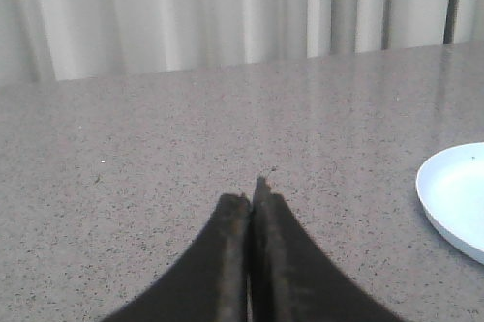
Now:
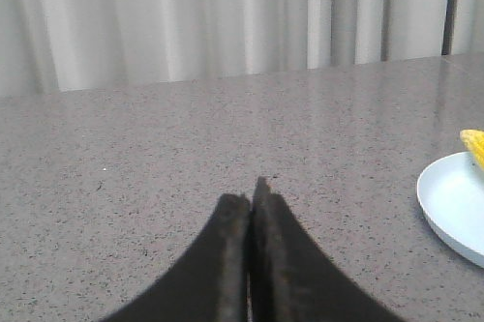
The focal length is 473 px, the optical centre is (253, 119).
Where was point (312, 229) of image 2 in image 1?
[311, 224]
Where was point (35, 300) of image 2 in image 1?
[33, 295]
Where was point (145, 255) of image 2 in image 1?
[144, 250]
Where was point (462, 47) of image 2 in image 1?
[464, 36]
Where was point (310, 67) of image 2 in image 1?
[309, 56]
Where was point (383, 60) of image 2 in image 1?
[384, 49]
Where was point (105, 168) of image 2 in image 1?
[102, 160]
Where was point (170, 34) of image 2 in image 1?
[168, 23]
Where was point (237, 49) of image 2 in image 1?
[236, 38]
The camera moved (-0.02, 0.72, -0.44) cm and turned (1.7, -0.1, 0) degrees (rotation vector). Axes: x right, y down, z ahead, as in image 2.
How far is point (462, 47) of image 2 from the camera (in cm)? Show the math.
Same point in image 1: (464, 36)
Lens distortion: small
With the camera's turn undone = (464, 36) rotated by (-1.7, 0.1, 0) degrees = (464, 50)
Shift in y = 50 - 47 = 3 px, too small to triangulate
Depth ≈ 86.1 cm
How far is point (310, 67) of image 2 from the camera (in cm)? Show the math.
Same point in image 1: (309, 56)
Lens distortion: small
With the camera's turn undone = (309, 56) rotated by (-1.7, 0.1, 0) degrees = (310, 70)
Shift in y = 70 - 67 = 3 px, too small to triangulate
Depth ≈ 83.3 cm
